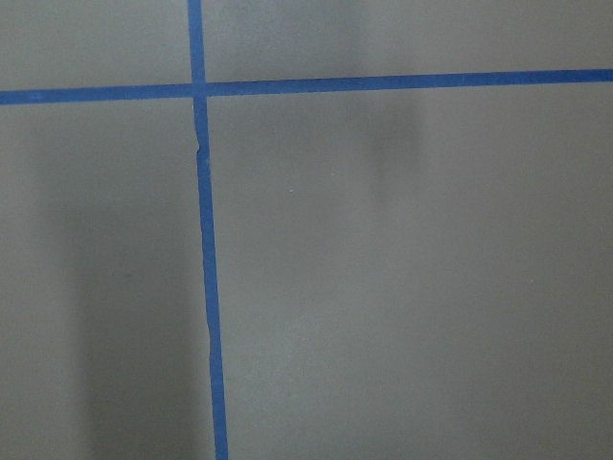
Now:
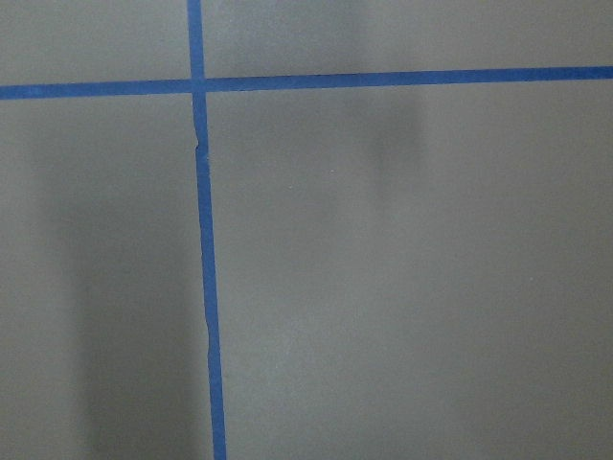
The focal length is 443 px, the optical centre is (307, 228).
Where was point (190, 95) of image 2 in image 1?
[191, 99]
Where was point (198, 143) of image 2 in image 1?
[199, 147]
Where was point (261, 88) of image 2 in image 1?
[261, 92]
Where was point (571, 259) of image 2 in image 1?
[570, 261]
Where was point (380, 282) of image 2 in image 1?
[381, 284]
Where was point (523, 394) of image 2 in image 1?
[523, 395]
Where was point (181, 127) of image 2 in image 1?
[182, 131]
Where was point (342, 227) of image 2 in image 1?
[342, 230]
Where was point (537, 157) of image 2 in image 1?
[537, 160]
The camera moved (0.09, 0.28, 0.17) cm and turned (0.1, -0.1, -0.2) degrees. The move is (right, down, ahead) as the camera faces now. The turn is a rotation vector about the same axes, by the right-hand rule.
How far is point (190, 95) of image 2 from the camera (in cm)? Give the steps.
In image 1: (191, 99)
Lens distortion: small
With the camera's turn undone = (191, 99) rotated by (-0.1, 0.1, 0.2) degrees = (192, 99)
Shift in y = 99 - 95 = 4 px, too small to triangulate
Estimated depth ≈ 33.1 cm
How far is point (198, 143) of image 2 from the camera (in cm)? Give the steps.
In image 1: (199, 147)
Lens distortion: small
With the camera's turn undone = (199, 147) rotated by (-0.1, 0.1, 0.2) degrees = (200, 147)
Shift in y = 147 - 143 = 4 px, too small to triangulate
Estimated depth ≈ 33.4 cm
